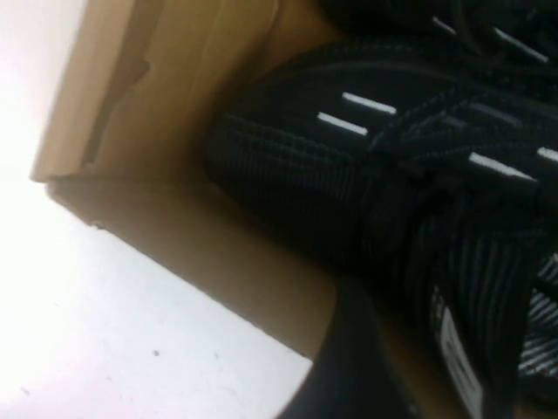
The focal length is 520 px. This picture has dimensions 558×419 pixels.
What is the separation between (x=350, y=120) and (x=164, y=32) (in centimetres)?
9.8

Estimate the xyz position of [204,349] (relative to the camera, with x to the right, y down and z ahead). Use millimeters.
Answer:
(-43, 85, 334)

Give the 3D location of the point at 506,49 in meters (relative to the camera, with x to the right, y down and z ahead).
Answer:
(0.086, -0.061, 0.193)

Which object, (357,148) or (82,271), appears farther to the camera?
(82,271)

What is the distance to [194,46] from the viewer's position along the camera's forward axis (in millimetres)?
260

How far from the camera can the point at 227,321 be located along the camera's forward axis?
326mm

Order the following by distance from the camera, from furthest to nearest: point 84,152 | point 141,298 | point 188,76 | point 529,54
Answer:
point 141,298
point 188,76
point 84,152
point 529,54

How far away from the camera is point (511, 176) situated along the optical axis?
0.563 feet

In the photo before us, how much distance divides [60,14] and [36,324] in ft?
0.754

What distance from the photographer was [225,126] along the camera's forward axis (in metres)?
0.244

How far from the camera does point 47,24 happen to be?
39.0 cm

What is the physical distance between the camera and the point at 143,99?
245 millimetres

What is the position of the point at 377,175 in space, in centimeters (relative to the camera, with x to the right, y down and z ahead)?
(4.0, -1.5, 19.6)

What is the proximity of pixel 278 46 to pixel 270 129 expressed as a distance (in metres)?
0.102

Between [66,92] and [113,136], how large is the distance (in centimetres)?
3.2

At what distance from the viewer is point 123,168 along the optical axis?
0.831 ft

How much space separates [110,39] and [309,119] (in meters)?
0.088

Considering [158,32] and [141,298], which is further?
[141,298]

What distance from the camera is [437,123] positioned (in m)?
0.187

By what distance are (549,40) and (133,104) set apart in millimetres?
171

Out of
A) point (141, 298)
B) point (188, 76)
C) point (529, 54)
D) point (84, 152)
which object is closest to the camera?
point (529, 54)

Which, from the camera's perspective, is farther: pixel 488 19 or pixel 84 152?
pixel 84 152

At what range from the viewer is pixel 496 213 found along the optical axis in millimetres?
169
